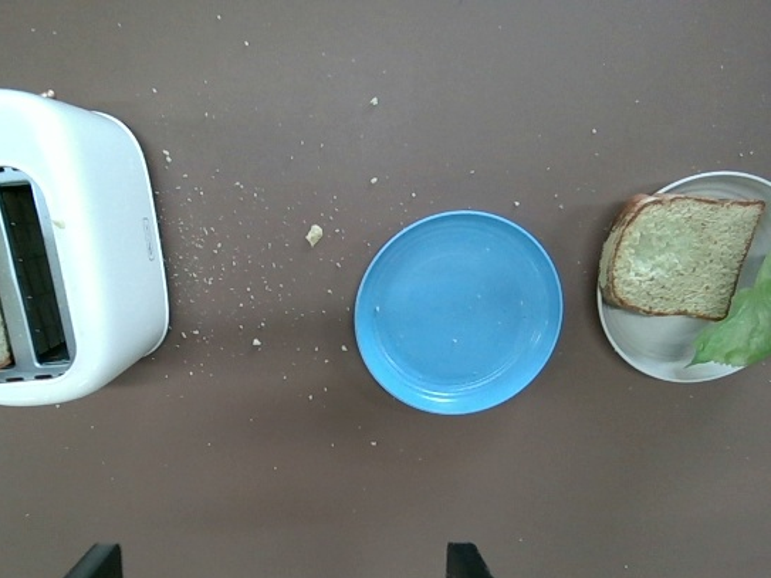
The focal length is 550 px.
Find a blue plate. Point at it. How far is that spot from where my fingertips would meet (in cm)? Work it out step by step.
Where the fingertips would meet: at (287, 554), depth ≈ 16.4 cm
Blue plate: at (460, 298), depth ≈ 53.6 cm
Ahead = object depth − fingertip depth = 53.6 − 16.4 = 37.2 cm
Right of the fingertips ≈ 14.6 cm
Down from the fingertips ≈ -10.9 cm
Straight-line distance = √(ahead² + right² + down²) = √(37.2² + 14.6² + (-10.9)²) = 41.4 cm
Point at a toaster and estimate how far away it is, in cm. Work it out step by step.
Location: (53, 176)
Opposite edges: (0, 89), (69, 400)
Size in pixels = √((69 − 0)² + (400 − 89)²) = 319 px
Physical size ≈ 21.4 cm
Depth = focal length × physical size / size in pixels = 550 × 21.4 / 319 = 36.9 cm
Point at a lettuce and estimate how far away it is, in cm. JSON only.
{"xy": [737, 341], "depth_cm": 48.4}
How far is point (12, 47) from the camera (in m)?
0.49
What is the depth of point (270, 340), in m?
0.56
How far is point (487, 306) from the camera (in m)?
0.54
